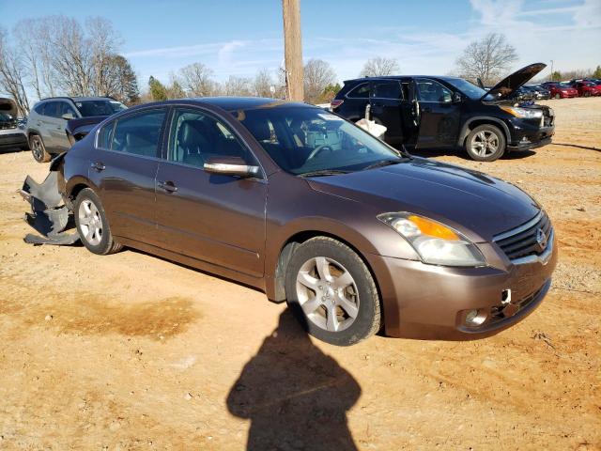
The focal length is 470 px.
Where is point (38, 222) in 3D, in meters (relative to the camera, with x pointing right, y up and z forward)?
(-3.32, 0.04, 6.01)

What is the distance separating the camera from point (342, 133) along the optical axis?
4.15m

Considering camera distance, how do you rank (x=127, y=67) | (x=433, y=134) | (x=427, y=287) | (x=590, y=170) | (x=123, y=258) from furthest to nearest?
(x=127, y=67) → (x=433, y=134) → (x=590, y=170) → (x=123, y=258) → (x=427, y=287)

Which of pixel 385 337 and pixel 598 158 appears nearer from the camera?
pixel 385 337

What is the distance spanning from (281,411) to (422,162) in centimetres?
244

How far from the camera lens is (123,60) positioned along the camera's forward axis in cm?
6366

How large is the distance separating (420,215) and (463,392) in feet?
3.32

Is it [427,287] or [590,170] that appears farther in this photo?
[590,170]

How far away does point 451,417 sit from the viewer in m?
2.43

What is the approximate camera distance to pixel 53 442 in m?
2.32

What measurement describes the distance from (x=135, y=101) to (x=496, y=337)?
64.9m

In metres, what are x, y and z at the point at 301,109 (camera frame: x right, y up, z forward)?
(0.01, 1.03, 4.23)

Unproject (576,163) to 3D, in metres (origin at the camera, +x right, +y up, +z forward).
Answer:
(5.42, 1.23, 9.34)

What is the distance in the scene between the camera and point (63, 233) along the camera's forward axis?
232 inches

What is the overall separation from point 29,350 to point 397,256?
251cm

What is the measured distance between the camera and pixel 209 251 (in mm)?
3672

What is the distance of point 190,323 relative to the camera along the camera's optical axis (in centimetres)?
350

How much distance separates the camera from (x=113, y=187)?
14.6 feet

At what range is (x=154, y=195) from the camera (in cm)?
401

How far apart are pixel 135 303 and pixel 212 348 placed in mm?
1063

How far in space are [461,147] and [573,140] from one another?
455 centimetres

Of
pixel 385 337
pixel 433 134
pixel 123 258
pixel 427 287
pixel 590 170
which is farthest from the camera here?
pixel 433 134

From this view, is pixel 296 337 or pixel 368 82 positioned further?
pixel 368 82
